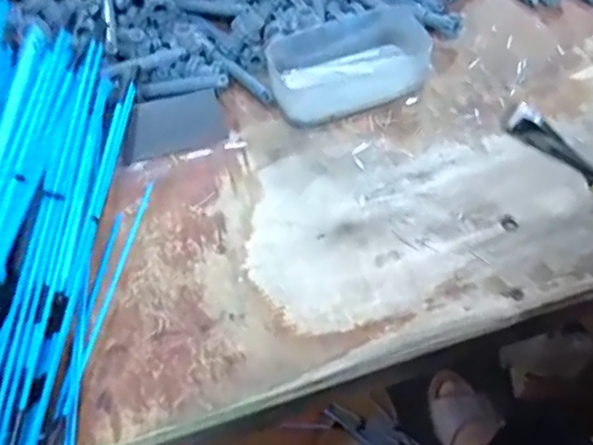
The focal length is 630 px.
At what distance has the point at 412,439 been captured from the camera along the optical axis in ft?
3.60

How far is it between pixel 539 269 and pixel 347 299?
120 millimetres

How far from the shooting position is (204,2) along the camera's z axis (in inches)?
20.27

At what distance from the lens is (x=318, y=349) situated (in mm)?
363

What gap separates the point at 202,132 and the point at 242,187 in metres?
0.06

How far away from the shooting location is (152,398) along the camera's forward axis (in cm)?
35.2

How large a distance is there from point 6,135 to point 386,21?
298 mm

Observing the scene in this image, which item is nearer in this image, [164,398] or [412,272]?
[164,398]

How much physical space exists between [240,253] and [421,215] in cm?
12.0

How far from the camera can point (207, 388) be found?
0.35 m

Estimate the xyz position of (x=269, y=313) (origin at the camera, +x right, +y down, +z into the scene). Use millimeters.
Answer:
(-16, 53, 377)

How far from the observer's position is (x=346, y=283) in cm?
38.6

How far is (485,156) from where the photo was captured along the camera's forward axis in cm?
43.9

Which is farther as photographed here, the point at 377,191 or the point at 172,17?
the point at 172,17

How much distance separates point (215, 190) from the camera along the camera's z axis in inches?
17.05

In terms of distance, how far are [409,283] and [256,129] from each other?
163 millimetres

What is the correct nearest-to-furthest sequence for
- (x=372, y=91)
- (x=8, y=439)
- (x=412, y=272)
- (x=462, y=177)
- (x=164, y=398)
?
1. (x=8, y=439)
2. (x=164, y=398)
3. (x=412, y=272)
4. (x=462, y=177)
5. (x=372, y=91)

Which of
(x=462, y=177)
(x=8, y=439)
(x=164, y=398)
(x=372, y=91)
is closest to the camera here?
(x=8, y=439)

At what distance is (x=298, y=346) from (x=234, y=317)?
0.04 metres

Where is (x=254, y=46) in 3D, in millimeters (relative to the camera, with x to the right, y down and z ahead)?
(-32, -137, 485)

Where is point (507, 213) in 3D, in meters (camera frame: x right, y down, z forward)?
(0.139, -0.006, 0.413)

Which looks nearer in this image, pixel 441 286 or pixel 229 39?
pixel 441 286

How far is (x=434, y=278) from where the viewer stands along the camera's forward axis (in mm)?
388
